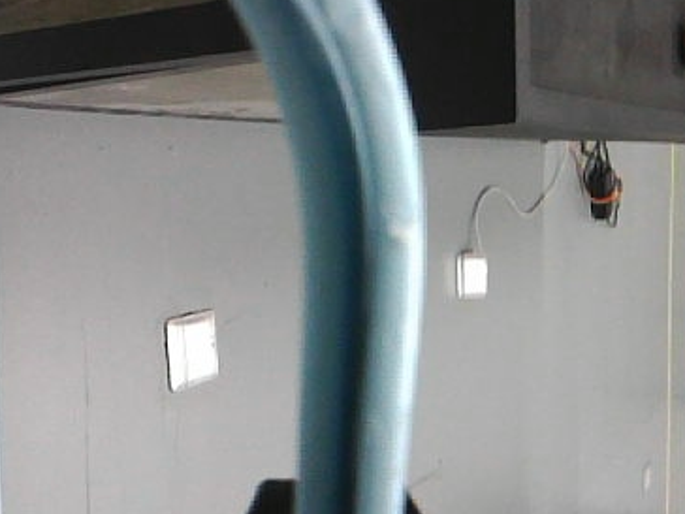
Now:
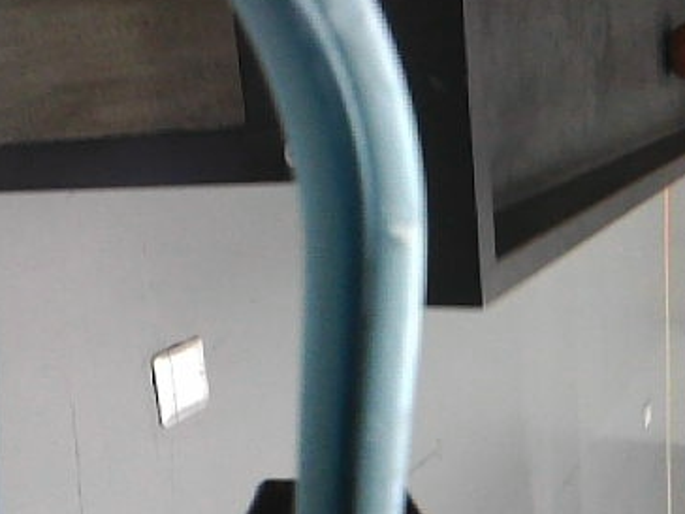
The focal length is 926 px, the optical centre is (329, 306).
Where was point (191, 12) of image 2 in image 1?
out of view
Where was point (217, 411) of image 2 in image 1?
[226, 386]
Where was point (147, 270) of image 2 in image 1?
[169, 237]
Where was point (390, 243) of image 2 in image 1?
moved
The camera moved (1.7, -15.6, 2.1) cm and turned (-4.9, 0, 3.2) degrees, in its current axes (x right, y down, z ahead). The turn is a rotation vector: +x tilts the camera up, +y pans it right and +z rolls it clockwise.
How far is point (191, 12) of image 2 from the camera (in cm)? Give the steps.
In image 1: out of view, so can't triangulate
Depth ≈ 63.3 cm
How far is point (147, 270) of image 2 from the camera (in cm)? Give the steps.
In image 1: (169, 237)
Lens distortion: small
Corrected for the turn = (169, 237) rotated by (4.9, 0, -3.2) degrees = (162, 166)
Shift in y = 166 - 270 = -104 px
Pixels from centre = 166 - 306 = -140 px
Depth = (focal length · move down - pixels from centre · move ahead) / shift = (926 · (-15.6) - (-140) · 2.1) / (-104) = (-14445.6 - (-294)) / (-104) = -14151.6 / (-104) = 136.1 cm
